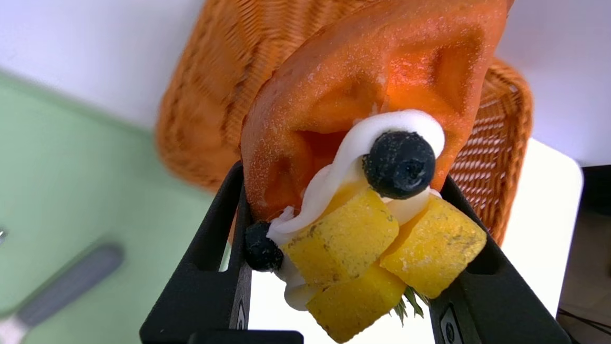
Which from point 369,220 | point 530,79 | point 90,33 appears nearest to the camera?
point 369,220

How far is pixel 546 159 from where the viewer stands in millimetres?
432

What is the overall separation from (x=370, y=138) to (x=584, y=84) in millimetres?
336

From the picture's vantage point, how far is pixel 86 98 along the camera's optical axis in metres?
0.29

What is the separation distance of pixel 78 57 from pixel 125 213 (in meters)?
0.14

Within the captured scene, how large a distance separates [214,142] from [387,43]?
23.8 cm

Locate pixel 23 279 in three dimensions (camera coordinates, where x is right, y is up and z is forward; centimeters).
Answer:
(-22.4, -8.6, 26.5)

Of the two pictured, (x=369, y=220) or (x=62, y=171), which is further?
(x=62, y=171)

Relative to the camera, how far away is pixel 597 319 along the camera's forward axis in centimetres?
129.4

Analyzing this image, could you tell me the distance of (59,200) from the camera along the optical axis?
0.28 meters

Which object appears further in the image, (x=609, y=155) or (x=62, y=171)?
(x=609, y=155)

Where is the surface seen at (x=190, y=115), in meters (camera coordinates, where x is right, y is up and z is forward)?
(-0.084, 0.041, 0.247)

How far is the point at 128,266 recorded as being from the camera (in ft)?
0.94

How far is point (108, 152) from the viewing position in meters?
0.29

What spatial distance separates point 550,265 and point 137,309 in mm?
467

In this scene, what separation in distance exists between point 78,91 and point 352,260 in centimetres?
31.3

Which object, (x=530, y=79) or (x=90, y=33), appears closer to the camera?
(x=90, y=33)

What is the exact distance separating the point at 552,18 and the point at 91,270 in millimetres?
399

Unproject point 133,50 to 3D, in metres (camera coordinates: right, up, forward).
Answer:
(-0.157, 0.111, 0.312)

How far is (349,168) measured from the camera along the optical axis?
0.260ft

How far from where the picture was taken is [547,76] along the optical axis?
0.31 metres

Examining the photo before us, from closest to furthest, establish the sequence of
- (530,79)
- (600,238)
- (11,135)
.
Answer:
(11,135)
(530,79)
(600,238)

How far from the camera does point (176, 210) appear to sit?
0.30 metres
